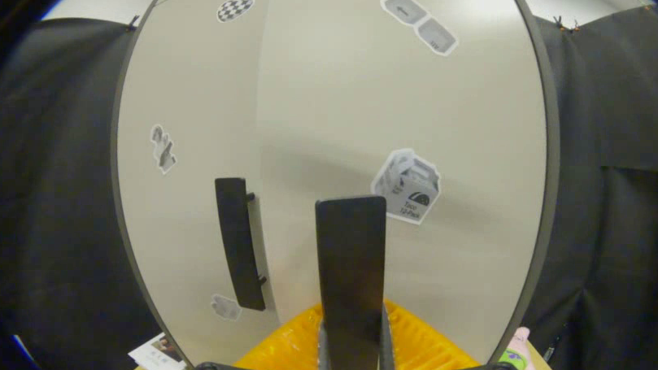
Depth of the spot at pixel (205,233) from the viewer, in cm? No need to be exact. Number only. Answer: 27
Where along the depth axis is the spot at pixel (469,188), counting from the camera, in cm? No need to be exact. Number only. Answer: 17
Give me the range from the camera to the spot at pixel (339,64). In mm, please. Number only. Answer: 137
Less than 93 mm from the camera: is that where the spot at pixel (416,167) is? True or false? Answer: false
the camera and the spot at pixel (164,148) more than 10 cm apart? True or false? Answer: true
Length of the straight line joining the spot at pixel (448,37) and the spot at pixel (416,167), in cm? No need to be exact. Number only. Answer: 12
